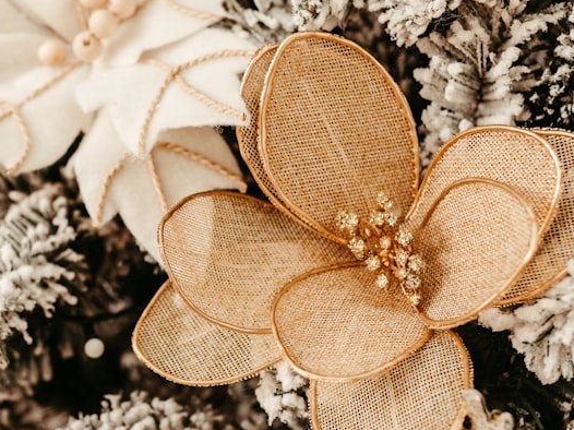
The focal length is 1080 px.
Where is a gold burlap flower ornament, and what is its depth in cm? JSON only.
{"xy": [365, 255], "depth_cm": 42.4}
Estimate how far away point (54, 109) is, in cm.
45.2
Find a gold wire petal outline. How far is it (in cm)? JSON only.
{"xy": [317, 140], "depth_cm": 42.0}
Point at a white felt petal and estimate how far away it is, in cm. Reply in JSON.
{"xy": [3, 124], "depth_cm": 44.6}
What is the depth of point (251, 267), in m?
0.427
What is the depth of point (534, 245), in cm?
37.2
